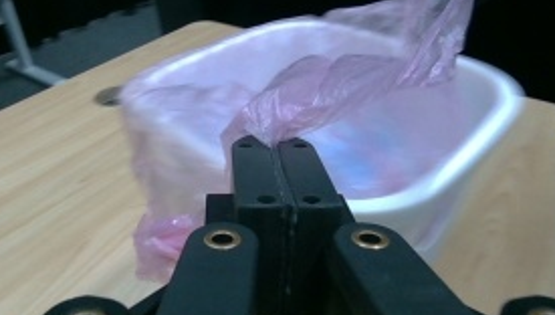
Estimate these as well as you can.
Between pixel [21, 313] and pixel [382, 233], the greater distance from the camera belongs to pixel [21, 313].
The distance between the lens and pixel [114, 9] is one hundred six inches.
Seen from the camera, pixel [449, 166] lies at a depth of six inches.
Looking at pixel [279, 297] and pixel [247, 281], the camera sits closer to pixel [247, 281].
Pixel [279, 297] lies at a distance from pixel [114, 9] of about one hundred seventeen inches.
